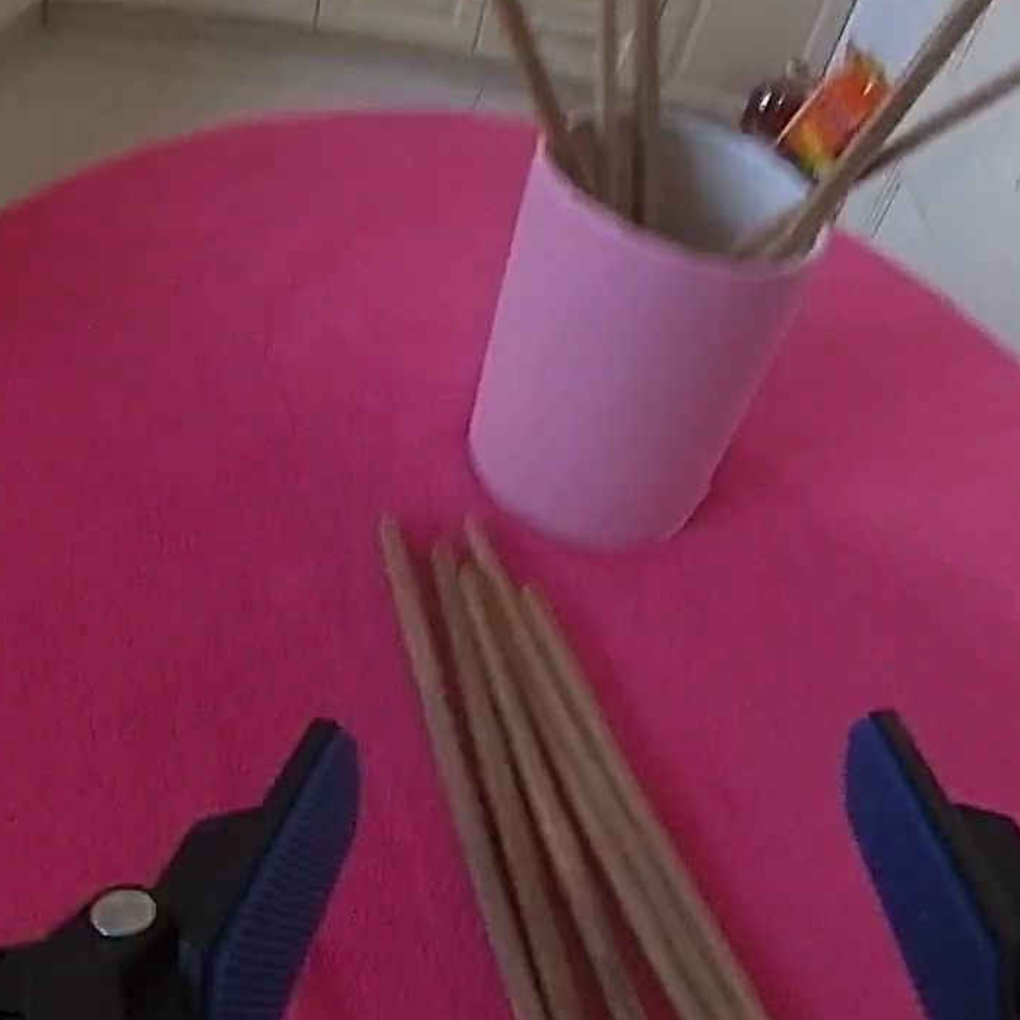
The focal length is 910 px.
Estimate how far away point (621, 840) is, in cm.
21.2
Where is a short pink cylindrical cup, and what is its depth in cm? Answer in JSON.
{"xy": [627, 360], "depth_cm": 24.0}
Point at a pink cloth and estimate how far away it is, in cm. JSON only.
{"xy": [43, 576], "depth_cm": 20.8}
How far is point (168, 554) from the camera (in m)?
0.225
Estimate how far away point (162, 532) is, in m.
0.228
